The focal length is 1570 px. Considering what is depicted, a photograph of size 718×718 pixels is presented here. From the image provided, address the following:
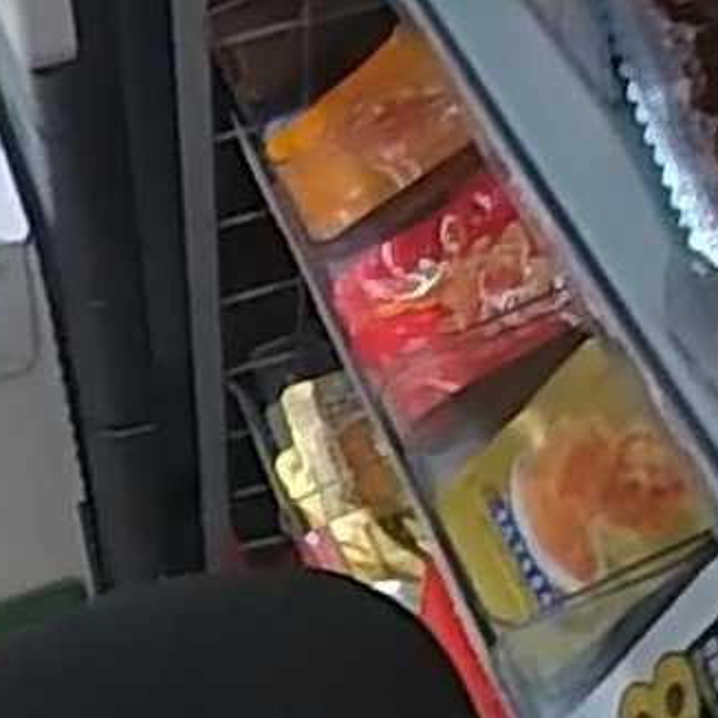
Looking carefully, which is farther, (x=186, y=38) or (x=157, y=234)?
(x=157, y=234)

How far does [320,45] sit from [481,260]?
15.5 cm

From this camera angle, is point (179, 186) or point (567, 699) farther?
point (179, 186)

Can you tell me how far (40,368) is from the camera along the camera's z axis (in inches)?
30.86

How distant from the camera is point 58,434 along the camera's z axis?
81.2 cm

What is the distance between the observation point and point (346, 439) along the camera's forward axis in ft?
2.40

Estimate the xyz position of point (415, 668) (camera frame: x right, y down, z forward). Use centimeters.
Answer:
(1.2, 6.9, 35.5)

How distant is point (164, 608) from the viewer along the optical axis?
0.35 m

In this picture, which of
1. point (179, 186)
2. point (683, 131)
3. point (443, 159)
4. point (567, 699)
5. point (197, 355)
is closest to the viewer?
point (683, 131)

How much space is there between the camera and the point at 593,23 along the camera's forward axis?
36.7 cm

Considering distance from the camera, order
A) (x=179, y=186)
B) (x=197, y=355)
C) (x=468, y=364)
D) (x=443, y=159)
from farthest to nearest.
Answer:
(x=197, y=355) → (x=179, y=186) → (x=443, y=159) → (x=468, y=364)

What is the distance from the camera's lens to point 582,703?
1.492ft

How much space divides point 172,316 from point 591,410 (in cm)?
32.2

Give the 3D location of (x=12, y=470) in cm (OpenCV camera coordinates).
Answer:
(-18.2, 5.8, 81.6)

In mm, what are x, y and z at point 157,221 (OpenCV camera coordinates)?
(-92, -63, 709)

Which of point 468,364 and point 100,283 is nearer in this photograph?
point 468,364

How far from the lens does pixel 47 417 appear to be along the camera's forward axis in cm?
80.3

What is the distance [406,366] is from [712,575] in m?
0.15

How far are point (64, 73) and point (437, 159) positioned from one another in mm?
165

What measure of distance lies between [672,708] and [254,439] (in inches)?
15.54

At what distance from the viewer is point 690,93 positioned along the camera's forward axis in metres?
0.35

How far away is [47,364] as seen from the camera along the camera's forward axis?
784 mm

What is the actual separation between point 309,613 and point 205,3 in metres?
0.31
